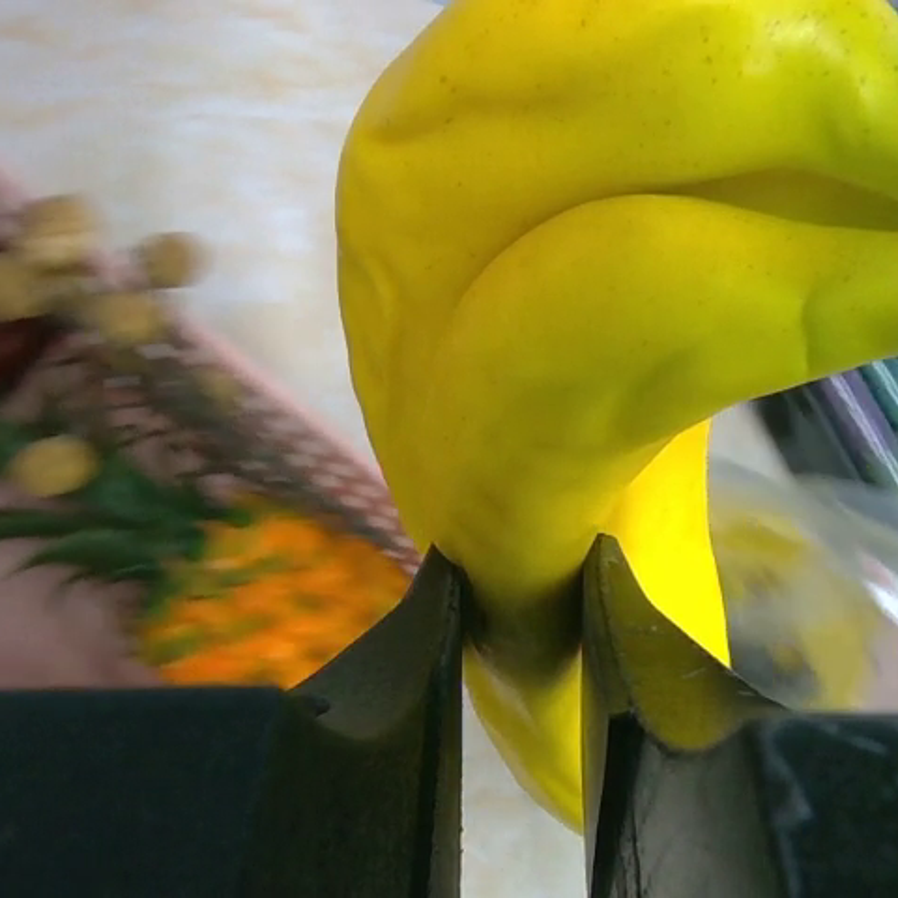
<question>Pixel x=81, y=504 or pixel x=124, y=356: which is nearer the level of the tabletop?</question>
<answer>Pixel x=81, y=504 is lower.</answer>
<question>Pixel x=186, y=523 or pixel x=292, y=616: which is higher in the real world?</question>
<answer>Pixel x=292, y=616 is higher.</answer>
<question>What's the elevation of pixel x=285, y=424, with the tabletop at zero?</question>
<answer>Its height is 3.0 inches.</answer>
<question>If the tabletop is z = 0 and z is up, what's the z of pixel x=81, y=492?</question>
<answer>It's 2.6 inches up.</answer>
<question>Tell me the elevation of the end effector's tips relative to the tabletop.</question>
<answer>The tips are 10.4 inches up.</answer>
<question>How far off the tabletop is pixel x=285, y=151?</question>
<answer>Its height is 0.0 inches.</answer>
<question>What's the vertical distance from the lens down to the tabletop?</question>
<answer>The camera is at 15.3 inches.</answer>
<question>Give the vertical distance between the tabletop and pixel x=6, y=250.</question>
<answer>Its height is 3.5 inches.</answer>
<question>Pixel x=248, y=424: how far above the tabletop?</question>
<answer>It's 3.2 inches up.</answer>
